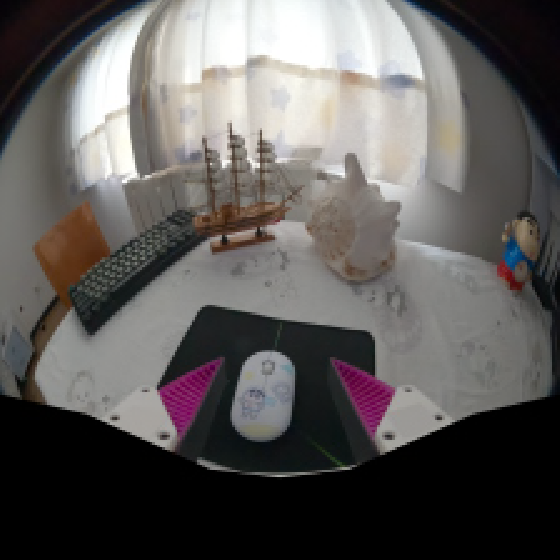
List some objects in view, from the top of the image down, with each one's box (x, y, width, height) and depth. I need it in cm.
- wooden model ship: [195, 125, 107, 127]; 39.8 cm
- white conch shell: [305, 152, 95, 128]; 33.3 cm
- black keyboard: [70, 210, 138, 125]; 32.2 cm
- black mouse pad: [158, 305, 217, 167]; 17.6 cm
- white computer mouse: [230, 350, 65, 92]; 17.3 cm

